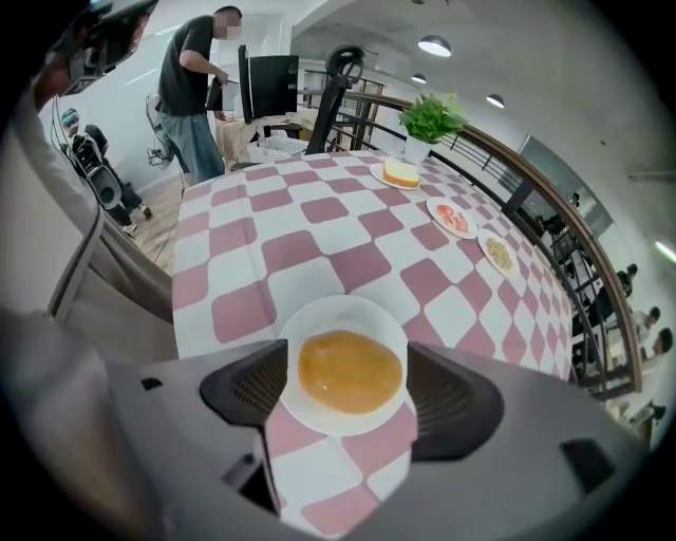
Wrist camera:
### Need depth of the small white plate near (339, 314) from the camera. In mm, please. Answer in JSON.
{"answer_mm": 191}

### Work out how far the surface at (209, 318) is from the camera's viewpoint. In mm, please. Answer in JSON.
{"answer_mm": 166}

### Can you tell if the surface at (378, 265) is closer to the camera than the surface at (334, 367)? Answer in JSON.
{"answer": false}

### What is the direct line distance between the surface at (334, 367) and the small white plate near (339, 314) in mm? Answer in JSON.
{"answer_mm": 85}

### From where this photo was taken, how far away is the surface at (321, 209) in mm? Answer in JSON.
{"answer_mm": 302}

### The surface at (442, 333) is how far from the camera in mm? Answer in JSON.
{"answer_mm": 197}

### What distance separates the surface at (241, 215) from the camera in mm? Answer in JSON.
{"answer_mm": 271}

